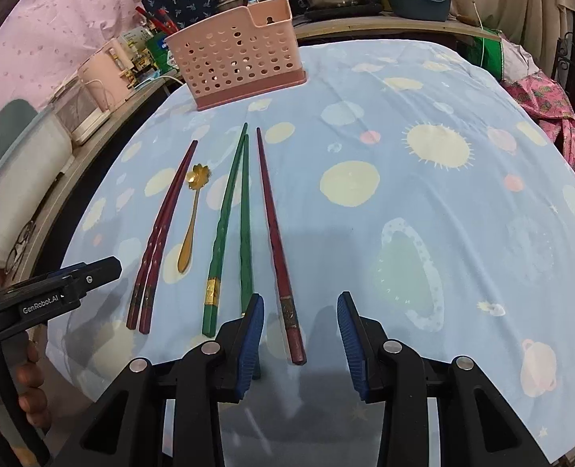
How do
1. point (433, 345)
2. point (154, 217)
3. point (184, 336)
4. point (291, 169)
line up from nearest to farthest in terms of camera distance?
point (433, 345)
point (184, 336)
point (291, 169)
point (154, 217)

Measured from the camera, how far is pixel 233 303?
0.499ft

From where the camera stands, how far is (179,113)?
382 mm

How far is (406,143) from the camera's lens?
0.189 meters

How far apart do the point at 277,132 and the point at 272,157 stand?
0.139 feet

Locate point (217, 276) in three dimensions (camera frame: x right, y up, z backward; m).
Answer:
(-0.048, -0.029, -0.163)

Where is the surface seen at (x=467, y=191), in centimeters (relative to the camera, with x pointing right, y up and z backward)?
(13.3, 3.2, -14.7)

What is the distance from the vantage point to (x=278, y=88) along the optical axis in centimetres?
31.7

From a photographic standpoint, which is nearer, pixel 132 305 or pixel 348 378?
pixel 348 378

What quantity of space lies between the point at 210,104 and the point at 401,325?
0.395 m

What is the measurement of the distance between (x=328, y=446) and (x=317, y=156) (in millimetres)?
211

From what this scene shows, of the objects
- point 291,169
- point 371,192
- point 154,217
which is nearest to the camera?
point 371,192

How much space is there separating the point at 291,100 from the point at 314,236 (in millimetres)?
209

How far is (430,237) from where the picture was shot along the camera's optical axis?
0.138 metres

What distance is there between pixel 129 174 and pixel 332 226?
0.323 meters

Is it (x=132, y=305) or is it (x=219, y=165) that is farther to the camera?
(x=219, y=165)

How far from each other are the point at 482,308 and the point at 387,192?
0.340ft

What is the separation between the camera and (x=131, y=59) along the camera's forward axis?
756mm

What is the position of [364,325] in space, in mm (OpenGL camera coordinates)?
(30, -36, -89)

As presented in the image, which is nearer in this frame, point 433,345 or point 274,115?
point 433,345

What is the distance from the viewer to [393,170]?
176 mm

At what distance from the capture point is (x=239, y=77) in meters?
0.312

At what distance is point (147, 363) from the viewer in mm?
65
